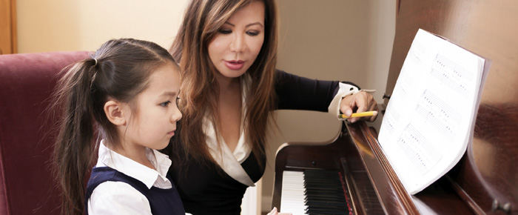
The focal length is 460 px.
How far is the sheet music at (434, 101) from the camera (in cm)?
91.6
